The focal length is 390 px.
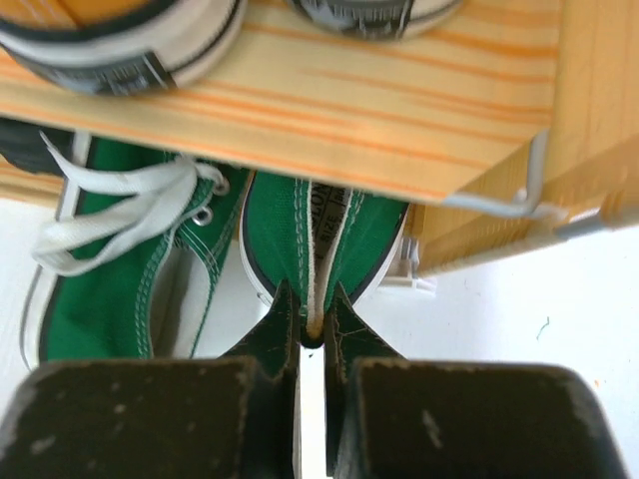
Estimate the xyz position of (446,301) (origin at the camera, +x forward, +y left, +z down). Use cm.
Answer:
(25.6, -8.4, 4.0)

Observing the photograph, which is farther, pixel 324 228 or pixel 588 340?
pixel 588 340

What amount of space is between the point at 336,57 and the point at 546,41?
0.061m

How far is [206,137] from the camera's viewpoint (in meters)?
0.101

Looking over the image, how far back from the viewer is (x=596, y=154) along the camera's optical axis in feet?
0.281

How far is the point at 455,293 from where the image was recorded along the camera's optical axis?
25.8cm

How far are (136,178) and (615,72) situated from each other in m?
0.162

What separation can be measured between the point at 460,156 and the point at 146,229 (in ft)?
0.418

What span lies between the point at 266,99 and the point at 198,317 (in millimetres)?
115

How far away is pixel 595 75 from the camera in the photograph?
92 mm

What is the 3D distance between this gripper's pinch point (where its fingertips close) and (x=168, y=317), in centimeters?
8.0

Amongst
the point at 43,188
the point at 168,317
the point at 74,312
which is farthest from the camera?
the point at 43,188

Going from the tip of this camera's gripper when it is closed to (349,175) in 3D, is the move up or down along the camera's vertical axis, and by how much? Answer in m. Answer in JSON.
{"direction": "up", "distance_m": 0.034}

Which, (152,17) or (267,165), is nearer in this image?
(152,17)

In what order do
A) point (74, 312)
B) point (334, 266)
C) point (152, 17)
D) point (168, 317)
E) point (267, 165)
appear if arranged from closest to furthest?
point (152, 17) → point (267, 165) → point (334, 266) → point (74, 312) → point (168, 317)

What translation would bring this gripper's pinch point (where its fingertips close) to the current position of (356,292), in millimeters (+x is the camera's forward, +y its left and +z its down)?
(1, -16, 3)

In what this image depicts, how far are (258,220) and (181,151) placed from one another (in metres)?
0.054

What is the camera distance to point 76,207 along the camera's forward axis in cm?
17.0

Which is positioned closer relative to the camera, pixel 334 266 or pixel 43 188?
pixel 334 266

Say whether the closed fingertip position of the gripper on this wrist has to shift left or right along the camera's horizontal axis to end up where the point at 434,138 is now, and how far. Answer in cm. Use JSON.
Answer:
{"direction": "right", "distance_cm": 3.3}

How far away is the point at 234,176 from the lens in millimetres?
190

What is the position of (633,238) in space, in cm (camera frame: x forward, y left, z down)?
(27.8, -22.6, -0.2)

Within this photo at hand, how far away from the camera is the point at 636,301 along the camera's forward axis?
0.879 feet

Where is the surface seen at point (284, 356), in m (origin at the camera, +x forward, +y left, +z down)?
(0.078, 0.007, 0.023)

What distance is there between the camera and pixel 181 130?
0.330 ft

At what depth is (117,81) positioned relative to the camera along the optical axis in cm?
8.9

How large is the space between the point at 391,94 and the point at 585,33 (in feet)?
0.169
